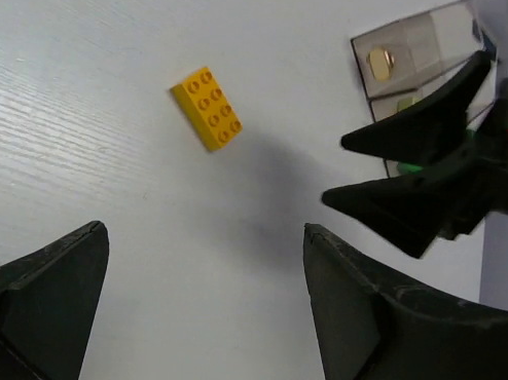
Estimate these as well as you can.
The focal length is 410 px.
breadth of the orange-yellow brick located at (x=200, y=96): 3.5 centimetres.
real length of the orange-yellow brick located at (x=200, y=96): 6.3 centimetres.
